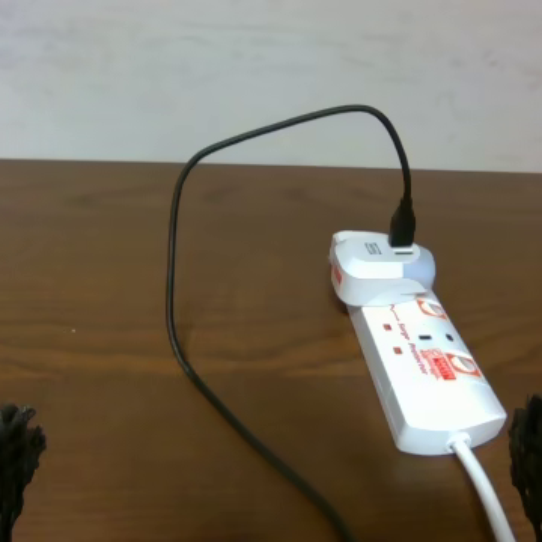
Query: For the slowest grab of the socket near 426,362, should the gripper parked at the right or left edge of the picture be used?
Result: left
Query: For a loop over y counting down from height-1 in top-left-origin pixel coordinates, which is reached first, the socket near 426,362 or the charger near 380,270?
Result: the socket
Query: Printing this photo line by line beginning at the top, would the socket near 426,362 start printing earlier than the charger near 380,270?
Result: no
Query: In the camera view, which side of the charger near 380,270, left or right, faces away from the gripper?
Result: right
